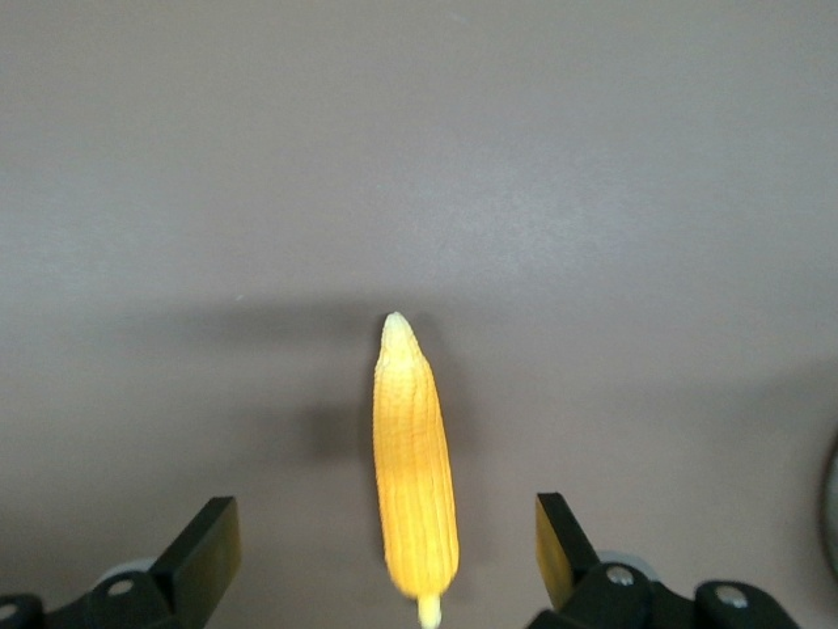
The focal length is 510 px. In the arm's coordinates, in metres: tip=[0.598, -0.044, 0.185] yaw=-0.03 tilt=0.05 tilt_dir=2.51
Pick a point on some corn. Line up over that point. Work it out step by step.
Corn: pixel (409, 433)
Where the gripper would land: (410, 399)
Offset right in the picture ≈ -0.001 m
Offset up in the picture ≈ -0.019 m
Picture right, in the arm's axes = (cos(yaw), sin(yaw)) = (cos(-0.03), sin(-0.03)) = (1.000, -0.030)
Picture up, in the arm's axes = (-sin(yaw), cos(yaw)) = (0.030, 1.000)
Move = offset right · picture right + offset up · picture up = -0.001 · (1.000, -0.030) + (-0.019) · (0.030, 1.000) = (-0.002, -0.019) m
Goal = tip + move = (0.598, -0.044) + (-0.002, -0.019) = (0.596, -0.063) m
Distance to move = √((-0.002)² + (-0.019)²) = 0.019 m
Lined up already (within 0.02 m)? 0.019 < 0.02, so yes
